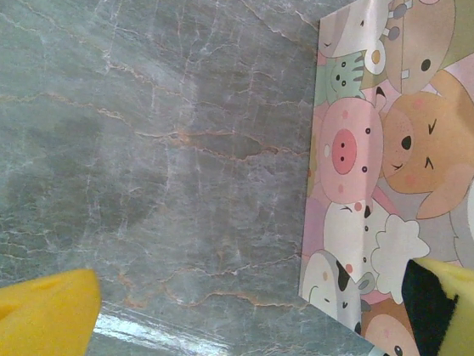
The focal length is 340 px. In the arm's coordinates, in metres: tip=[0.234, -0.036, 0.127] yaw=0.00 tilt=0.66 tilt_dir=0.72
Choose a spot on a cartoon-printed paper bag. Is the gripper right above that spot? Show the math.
Cartoon-printed paper bag: pixel (414, 173)
Where the gripper would land: (151, 206)
Error right in the picture ≈ 0.109 m
Error up in the picture ≈ 0.020 m
Picture right, in the arm's axes = (cos(yaw), sin(yaw)) = (cos(0.00), sin(0.00)) = (1.000, 0.000)
Picture up, in the arm's axes = (-sin(yaw), cos(yaw)) = (0.000, 1.000)
Move = error right × picture right + error up × picture up = 0.109 × (1.000, 0.000) + 0.020 × (0.000, 1.000) = (0.109, 0.020) m
New position = tip + move = (0.234, -0.036) + (0.109, 0.020) = (0.343, -0.016) m
Distance to move = √(0.109² + 0.020²) = 0.111 m
Lined up (within 0.02 m)? 0.111 ≥ 0.02, so no
